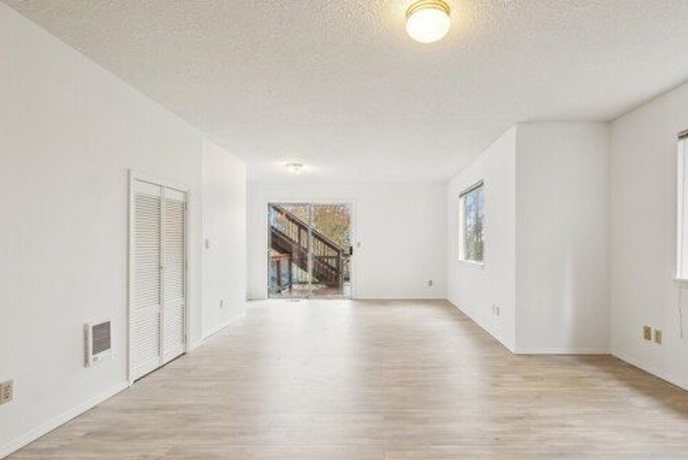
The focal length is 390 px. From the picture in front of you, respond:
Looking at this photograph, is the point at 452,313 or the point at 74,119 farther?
the point at 452,313

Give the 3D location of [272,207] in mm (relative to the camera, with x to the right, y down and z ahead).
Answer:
(-1542, -475, 8872)

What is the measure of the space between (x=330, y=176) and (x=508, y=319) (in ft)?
14.8

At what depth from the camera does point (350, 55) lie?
2844 mm

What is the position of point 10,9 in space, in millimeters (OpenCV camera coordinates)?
(-1871, -1239, 2478)

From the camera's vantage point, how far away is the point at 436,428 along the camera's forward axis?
94.9 inches

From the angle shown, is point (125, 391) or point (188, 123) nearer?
point (125, 391)

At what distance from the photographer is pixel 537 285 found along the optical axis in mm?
4065

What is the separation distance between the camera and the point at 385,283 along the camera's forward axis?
8500 mm

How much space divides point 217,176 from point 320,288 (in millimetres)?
4489

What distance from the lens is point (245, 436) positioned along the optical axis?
7.92ft

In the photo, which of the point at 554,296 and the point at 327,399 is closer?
the point at 327,399

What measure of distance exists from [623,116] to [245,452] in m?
4.54

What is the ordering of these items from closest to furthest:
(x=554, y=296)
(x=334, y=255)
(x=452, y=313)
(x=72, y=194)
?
(x=72, y=194) → (x=554, y=296) → (x=452, y=313) → (x=334, y=255)

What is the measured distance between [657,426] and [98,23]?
14.2 ft

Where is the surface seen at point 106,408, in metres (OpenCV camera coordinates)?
(-1.73, 1.32, 2.95)

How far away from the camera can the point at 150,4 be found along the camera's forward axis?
7.77ft

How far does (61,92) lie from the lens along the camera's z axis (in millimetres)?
2825

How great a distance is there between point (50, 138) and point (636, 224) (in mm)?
4854

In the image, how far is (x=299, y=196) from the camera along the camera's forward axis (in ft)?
28.7

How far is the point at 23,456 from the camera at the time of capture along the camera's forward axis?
229cm

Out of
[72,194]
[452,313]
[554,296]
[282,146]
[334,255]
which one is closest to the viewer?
[72,194]

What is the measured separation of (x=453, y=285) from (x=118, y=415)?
616 cm
